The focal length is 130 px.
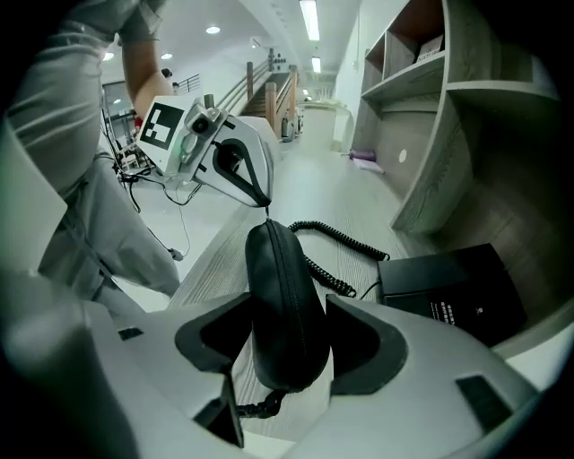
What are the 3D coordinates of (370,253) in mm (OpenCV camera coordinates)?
(125, 37, 186)

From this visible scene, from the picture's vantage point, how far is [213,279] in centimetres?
16.0

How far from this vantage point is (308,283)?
107 millimetres

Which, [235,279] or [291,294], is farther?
[235,279]

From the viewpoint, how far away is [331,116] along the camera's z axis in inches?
37.64

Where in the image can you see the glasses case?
(282,295)

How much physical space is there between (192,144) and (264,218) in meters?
0.17

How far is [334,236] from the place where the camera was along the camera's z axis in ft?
0.71

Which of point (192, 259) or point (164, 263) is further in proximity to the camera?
point (192, 259)

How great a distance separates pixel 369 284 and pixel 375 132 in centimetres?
78.7

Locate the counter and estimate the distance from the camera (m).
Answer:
(368, 268), 0.177 m

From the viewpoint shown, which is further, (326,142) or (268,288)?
(326,142)

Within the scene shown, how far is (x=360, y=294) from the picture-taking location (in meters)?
0.15

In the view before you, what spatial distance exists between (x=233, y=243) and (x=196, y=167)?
123 millimetres

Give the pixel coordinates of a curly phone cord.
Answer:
(343,237)

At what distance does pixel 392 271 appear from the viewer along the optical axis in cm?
14.0

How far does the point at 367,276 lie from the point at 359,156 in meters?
0.69

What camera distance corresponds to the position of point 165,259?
420mm

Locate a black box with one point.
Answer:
[448,291]

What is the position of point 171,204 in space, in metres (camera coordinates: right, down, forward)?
(-1.407, -0.292, 1.331)

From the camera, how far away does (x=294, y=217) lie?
0.26 meters
